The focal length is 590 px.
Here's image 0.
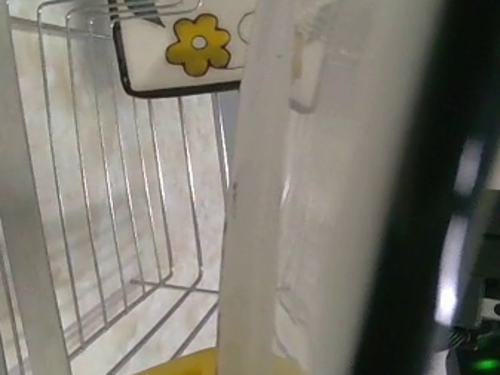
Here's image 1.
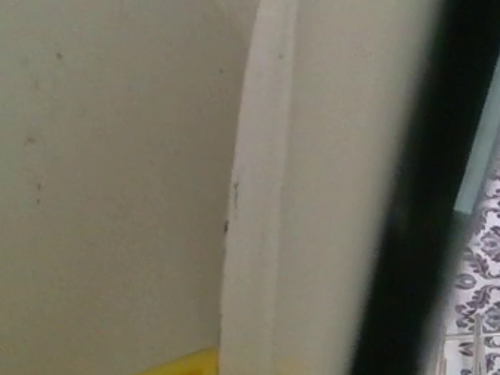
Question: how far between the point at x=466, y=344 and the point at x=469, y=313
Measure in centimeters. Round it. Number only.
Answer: 3

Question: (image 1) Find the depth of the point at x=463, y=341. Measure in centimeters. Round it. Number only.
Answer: 41

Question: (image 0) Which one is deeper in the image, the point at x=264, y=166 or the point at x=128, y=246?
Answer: point at x=128, y=246

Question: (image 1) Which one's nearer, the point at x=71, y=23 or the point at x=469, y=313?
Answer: point at x=71, y=23

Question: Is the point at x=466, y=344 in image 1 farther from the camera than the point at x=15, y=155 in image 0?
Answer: yes

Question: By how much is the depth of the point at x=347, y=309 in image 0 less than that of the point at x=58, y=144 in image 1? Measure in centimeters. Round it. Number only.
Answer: 6

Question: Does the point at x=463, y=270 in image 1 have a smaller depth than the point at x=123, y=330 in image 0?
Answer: yes

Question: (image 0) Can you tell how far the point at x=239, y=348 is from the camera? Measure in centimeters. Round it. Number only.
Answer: 8

